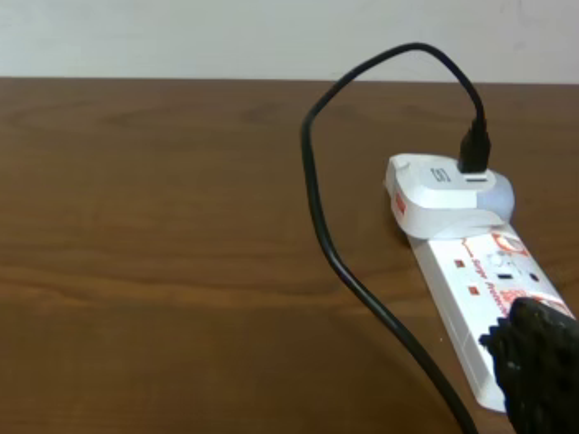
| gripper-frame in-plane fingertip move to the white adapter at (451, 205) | 14.1 centimeters right; 8.8 centimeters down. |
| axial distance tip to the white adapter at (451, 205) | 21.6 centimeters. |
